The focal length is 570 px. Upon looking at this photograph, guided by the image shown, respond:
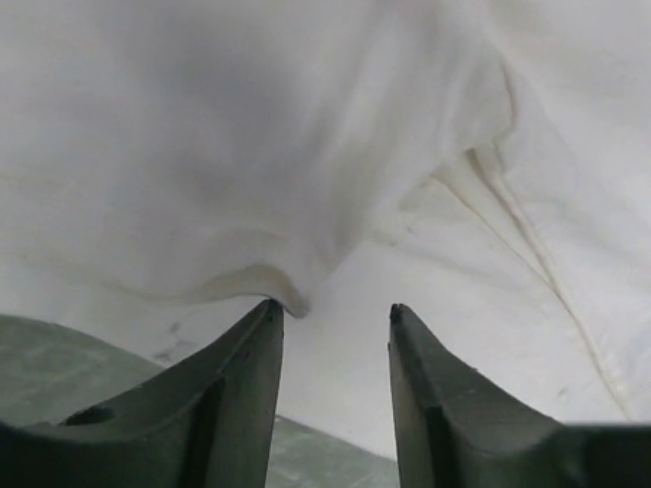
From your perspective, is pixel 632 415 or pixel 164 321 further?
pixel 632 415

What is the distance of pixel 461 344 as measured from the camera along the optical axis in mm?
246

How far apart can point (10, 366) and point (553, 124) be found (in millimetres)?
195

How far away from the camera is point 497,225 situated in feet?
0.68

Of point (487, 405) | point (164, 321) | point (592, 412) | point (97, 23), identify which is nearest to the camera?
point (487, 405)

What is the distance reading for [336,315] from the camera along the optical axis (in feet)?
0.70

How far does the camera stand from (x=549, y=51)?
16.9cm

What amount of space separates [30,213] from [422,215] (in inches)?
4.66

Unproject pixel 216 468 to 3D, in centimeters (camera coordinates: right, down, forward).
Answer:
(-1.6, 3.4, 8.6)

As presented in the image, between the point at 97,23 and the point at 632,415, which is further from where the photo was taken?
the point at 632,415

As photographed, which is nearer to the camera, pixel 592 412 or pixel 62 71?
pixel 62 71

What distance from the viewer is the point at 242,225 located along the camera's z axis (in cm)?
16.1

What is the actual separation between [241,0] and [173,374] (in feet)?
0.26

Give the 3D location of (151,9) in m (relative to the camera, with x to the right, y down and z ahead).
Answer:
(-0.035, -0.047, 0.115)

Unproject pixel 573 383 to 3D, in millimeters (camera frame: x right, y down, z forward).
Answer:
(134, 75, 295)

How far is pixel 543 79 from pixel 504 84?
1.8 cm

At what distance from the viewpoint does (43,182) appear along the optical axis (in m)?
0.13

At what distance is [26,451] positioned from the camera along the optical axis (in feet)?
0.14

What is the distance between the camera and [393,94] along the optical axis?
5.99 inches

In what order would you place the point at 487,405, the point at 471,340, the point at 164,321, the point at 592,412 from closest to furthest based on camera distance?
1. the point at 487,405
2. the point at 164,321
3. the point at 471,340
4. the point at 592,412

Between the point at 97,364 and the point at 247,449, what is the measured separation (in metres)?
0.11

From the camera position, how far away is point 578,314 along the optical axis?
0.26 m

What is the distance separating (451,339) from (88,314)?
0.14 m
